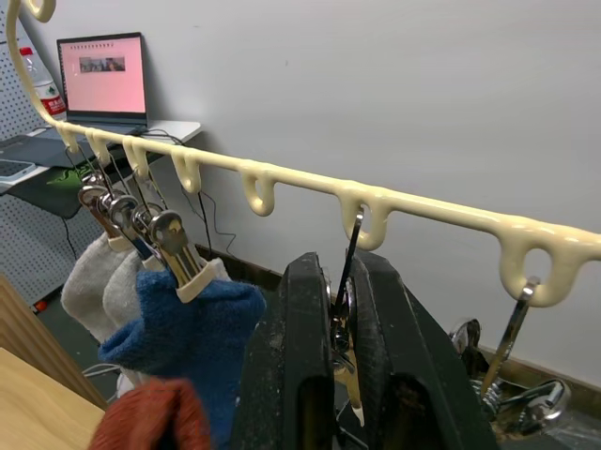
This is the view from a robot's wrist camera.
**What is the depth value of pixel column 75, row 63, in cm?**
Roughly 105.5 cm from the viewpoint.

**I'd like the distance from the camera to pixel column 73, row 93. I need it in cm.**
About 110.1 cm.

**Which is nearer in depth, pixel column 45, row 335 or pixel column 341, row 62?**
Pixel column 45, row 335, it seems.

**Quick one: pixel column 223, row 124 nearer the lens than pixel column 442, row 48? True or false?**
false

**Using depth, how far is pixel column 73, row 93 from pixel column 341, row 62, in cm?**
It comes to 88.4 cm.

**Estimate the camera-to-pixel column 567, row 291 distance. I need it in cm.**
I'd estimate 8.9 cm.

